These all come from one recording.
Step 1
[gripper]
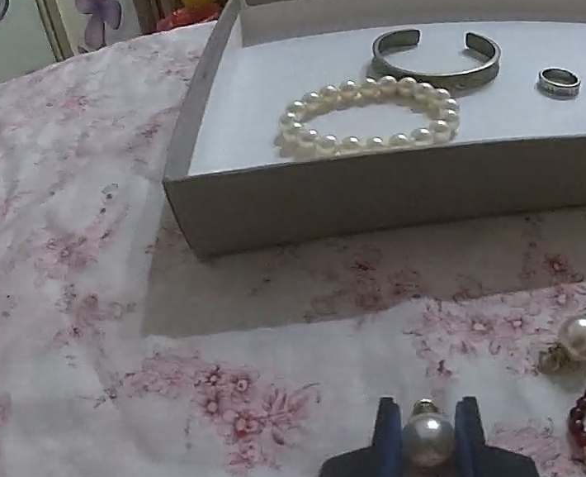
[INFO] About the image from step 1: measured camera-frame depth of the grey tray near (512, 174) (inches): 5.9
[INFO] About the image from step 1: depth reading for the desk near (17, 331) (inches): 6.8
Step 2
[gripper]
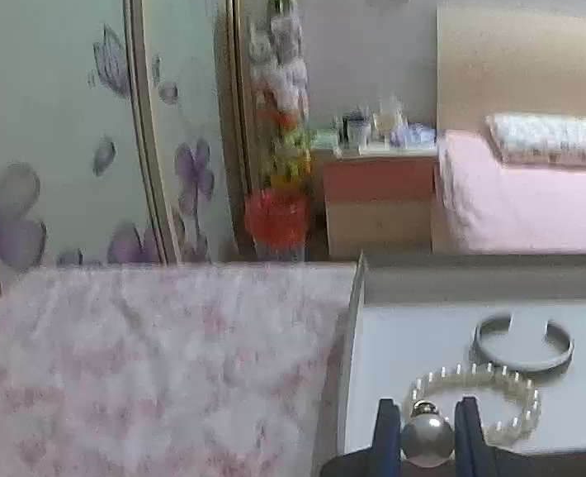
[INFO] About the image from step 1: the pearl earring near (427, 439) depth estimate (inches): 4.3
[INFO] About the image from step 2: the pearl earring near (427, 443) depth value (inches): 4.2
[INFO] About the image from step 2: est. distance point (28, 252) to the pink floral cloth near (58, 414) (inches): 32.3
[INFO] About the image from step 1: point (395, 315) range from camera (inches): 5.7
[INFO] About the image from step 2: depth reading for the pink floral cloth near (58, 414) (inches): 11.9
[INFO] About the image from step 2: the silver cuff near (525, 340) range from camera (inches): 12.2
